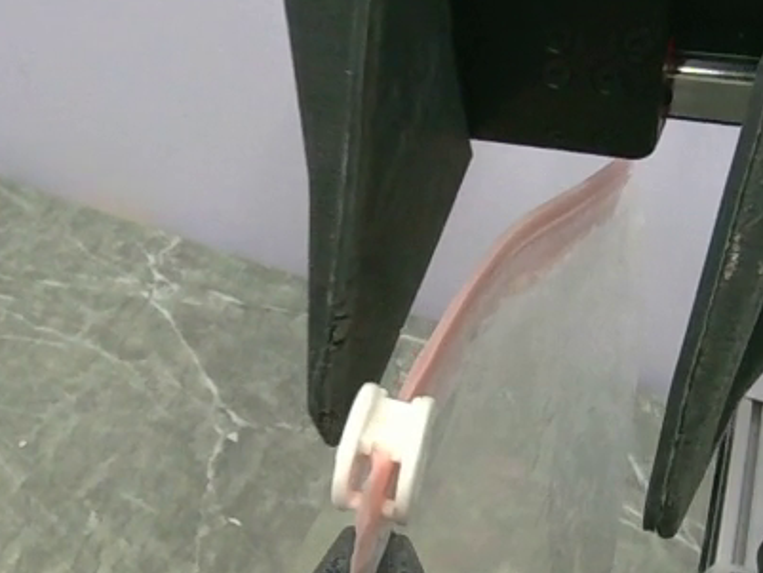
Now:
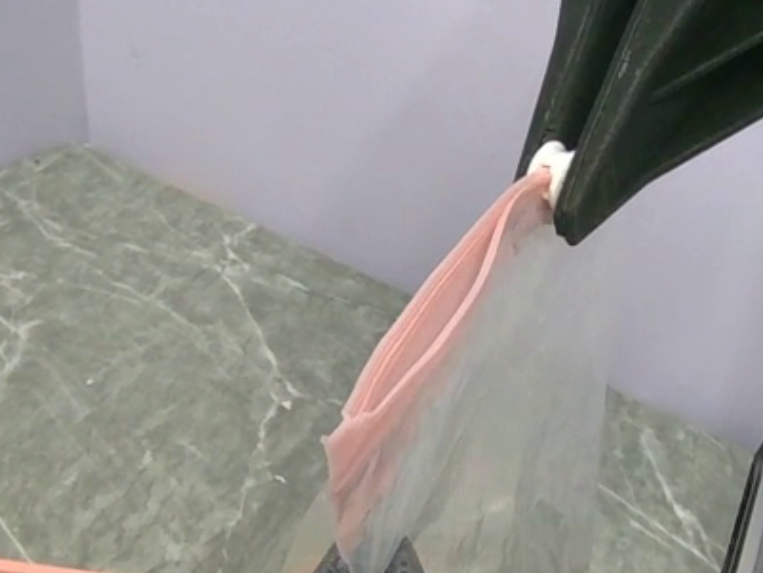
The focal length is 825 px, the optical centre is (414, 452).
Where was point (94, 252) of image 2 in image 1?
[11, 295]
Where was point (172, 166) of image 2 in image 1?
[84, 185]
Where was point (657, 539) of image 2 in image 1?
[633, 526]
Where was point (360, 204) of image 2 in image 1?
[285, 204]
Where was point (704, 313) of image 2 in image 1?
[656, 277]
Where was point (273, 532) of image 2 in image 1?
out of view
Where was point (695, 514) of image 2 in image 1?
hidden
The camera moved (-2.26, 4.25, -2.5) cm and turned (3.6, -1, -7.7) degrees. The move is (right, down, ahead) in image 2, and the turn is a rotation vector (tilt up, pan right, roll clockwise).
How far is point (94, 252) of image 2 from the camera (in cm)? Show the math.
Same point in image 1: (11, 295)
Lens distortion: small
With the camera's turn undone = (11, 295) rotated by (-3.6, 1, 7.7) degrees = (54, 299)
Disparity in y = 299 - 252 = 47 px
Pixels from centre = 299 - 452 = -153 px
Depth = (focal length * move down - pixels from centre * move ahead) / disparity = (825 * 4.25 - (-153) * (-2.5)) / 47 = (3506.25 - 382.5) / 47 = 3123.75 / 47 = 66.5 cm
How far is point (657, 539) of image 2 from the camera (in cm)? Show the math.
Same point in image 1: (633, 526)
Lens distortion: small
With the camera's turn undone = (633, 526) rotated by (-3.6, 1, 7.7) degrees = (635, 609)
Disparity in y = 609 - 539 = 70 px
Pixels from centre = 609 - 452 = 157 px
Depth = (focal length * move down - pixels from centre * move ahead) / disparity = (825 * 4.25 - 157 * (-2.5)) / 70 = (3506.25 - (-392.5)) / 70 = 3898.75 / 70 = 55.7 cm
